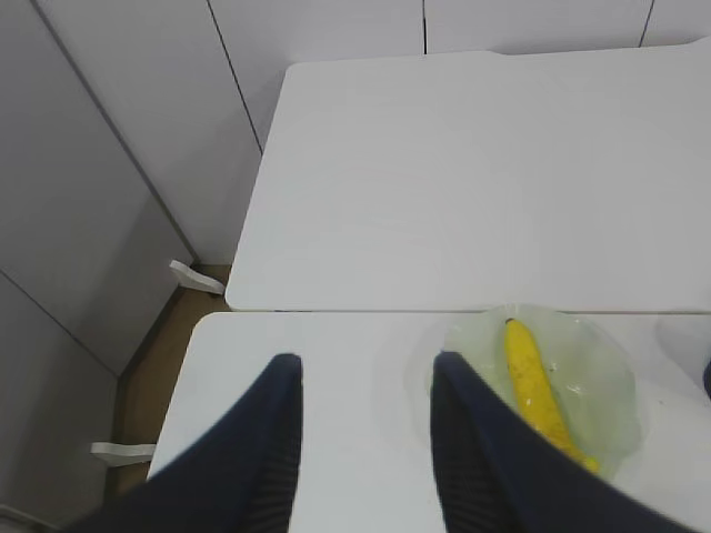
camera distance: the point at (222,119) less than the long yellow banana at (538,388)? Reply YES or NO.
NO

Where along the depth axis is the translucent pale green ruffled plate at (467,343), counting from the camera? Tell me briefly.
Looks like 63.6 centimetres.

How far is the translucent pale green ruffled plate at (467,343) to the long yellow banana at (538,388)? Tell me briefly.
Close to 9.0 centimetres.

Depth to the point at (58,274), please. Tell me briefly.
Approximately 120.4 centimetres.

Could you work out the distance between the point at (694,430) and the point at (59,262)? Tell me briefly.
I get 119.2 centimetres.

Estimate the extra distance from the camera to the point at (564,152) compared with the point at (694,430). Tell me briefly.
28.2 centimetres farther.

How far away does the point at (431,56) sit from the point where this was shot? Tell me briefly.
Close to 108.0 centimetres.

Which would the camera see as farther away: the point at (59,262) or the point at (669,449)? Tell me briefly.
The more distant is the point at (59,262).

